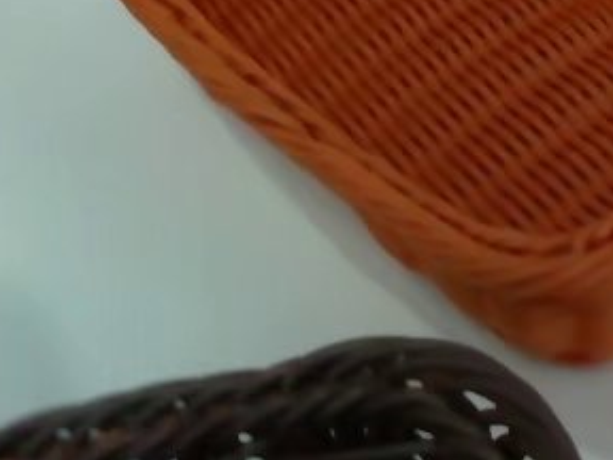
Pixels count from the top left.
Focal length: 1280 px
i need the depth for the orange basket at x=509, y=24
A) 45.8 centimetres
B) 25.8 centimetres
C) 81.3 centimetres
A

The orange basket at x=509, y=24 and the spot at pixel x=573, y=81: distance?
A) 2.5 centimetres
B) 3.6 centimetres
B

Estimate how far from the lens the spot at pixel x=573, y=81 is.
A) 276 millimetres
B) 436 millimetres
B

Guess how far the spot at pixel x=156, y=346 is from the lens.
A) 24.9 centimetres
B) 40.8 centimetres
B

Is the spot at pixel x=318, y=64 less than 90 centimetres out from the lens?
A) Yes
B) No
A

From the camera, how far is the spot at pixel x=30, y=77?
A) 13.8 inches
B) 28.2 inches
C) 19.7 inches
C

